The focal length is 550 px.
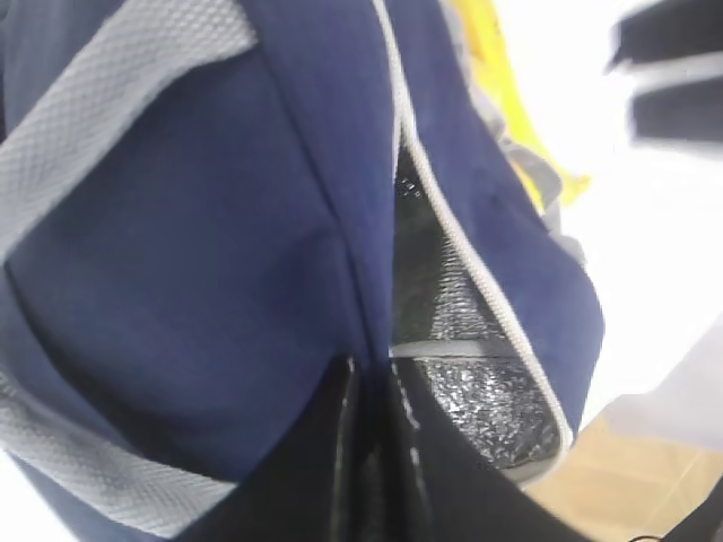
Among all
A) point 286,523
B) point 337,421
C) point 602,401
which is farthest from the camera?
point 602,401

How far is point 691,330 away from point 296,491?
0.574 meters

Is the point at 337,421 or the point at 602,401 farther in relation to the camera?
the point at 602,401

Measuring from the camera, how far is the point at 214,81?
11.7cm

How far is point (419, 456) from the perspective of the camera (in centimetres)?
7.9

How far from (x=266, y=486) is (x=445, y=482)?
0.076ft

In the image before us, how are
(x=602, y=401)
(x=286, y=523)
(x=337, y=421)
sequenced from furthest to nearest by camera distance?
(x=602, y=401) → (x=337, y=421) → (x=286, y=523)

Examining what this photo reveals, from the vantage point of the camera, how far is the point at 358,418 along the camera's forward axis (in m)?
0.103

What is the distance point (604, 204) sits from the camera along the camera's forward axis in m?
0.493

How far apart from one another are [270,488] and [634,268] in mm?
507

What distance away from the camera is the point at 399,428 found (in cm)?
8.9

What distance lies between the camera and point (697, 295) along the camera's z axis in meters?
0.546

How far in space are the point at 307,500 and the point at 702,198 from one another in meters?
0.605

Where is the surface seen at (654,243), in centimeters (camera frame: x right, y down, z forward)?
(27.3, -0.9, 52.1)

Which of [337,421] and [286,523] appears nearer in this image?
[286,523]

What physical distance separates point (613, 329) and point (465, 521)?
1.576 ft

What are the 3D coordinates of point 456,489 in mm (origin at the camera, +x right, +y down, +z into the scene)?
(12, 30, 71)

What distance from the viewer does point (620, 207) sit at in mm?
502

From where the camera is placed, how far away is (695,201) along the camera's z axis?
0.552 metres

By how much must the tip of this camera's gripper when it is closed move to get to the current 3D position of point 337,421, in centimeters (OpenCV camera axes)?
(-0.6, -0.5, -3.2)

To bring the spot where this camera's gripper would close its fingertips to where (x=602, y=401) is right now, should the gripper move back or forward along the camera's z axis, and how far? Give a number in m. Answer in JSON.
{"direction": "forward", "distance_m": 0.365}

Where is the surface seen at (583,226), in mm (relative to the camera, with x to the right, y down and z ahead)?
(191, -23, 481)

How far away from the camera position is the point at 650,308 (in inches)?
20.28

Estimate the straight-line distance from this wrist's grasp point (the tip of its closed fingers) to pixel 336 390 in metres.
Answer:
0.023
